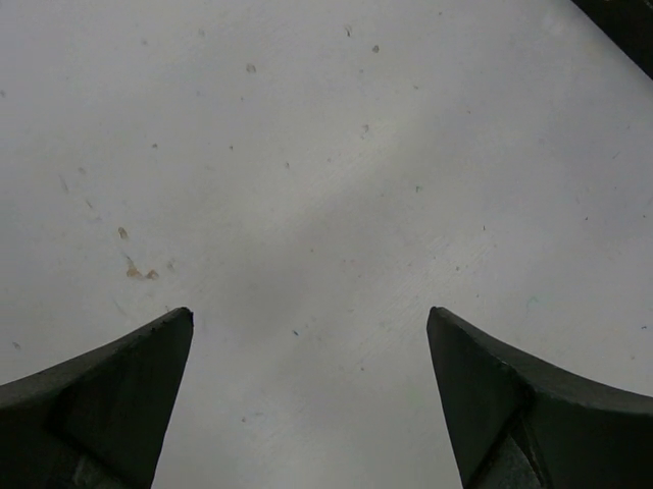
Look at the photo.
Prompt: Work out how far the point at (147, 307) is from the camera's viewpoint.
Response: 298mm

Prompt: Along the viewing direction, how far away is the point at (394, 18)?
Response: 344mm

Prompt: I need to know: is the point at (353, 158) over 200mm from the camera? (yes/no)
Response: yes

